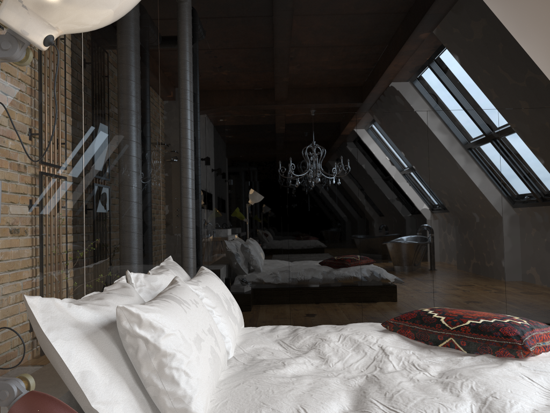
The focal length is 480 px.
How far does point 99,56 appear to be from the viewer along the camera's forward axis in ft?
7.66

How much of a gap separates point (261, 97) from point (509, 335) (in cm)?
310

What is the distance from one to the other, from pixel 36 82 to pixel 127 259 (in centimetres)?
123

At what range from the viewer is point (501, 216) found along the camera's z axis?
4.40 metres

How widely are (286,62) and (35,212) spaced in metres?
3.24

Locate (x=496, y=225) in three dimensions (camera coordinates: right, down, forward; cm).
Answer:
(204, 18, 439)

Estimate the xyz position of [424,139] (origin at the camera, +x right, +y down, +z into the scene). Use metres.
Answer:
(1.39, -0.63, 4.43)

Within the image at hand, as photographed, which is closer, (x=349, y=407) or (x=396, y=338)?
(x=349, y=407)

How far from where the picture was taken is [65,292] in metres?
1.91

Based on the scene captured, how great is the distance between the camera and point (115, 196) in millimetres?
2518

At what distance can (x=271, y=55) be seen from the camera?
447cm

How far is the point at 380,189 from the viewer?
4414 millimetres

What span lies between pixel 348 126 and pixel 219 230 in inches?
60.8

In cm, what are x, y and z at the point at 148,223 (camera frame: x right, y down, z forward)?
(-84, 12, 315)

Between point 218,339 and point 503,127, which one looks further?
point 503,127

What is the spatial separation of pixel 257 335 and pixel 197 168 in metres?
2.32

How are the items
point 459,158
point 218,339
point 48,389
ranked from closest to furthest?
point 48,389 → point 218,339 → point 459,158

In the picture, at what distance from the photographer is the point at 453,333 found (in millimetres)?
2206

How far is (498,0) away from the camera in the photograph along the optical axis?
4.30 metres

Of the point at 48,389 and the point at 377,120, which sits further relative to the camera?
the point at 377,120

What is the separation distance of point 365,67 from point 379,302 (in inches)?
86.0

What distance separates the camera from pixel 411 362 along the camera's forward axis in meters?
2.05

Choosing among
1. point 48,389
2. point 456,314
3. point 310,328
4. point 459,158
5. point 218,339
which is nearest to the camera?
point 48,389
